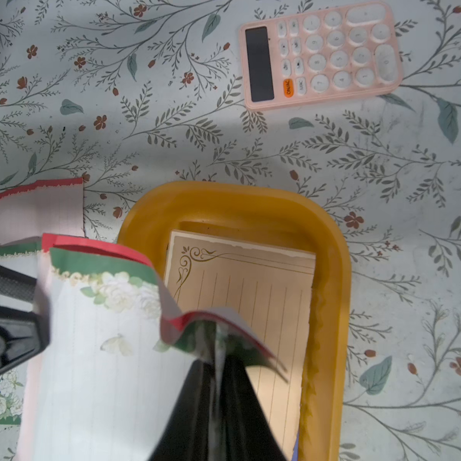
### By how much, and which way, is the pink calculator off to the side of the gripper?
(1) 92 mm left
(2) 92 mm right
2

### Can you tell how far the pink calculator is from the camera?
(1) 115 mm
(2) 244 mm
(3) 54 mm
2

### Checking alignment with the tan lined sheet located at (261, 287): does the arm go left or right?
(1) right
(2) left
1

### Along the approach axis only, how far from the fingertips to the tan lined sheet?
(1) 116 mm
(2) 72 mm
1

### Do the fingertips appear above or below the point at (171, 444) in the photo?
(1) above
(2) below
1

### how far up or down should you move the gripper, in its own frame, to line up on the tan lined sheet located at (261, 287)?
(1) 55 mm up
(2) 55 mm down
2

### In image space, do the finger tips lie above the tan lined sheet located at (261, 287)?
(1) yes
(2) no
2

